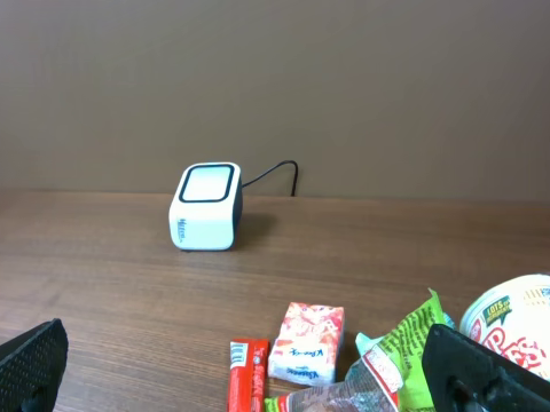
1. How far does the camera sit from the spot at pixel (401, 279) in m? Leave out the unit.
0.423
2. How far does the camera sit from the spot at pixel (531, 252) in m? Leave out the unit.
0.459
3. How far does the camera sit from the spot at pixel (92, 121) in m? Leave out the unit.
0.668
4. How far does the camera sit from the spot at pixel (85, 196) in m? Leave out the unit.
0.718
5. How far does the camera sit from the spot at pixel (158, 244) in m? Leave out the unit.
0.525
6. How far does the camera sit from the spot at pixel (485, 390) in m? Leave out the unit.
0.075
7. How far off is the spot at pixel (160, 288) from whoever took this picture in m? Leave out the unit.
0.429
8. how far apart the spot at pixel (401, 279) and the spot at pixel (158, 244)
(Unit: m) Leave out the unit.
0.325
